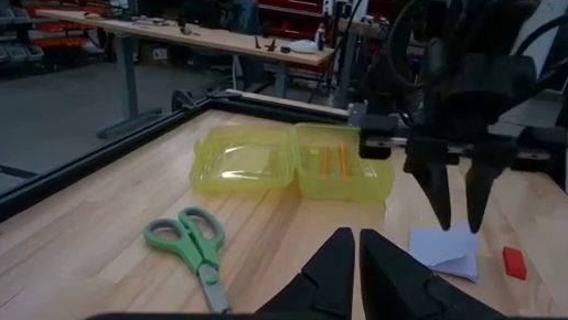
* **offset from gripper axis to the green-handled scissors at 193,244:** Left 153 mm, down 130 mm.
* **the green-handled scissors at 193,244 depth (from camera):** 376 mm.
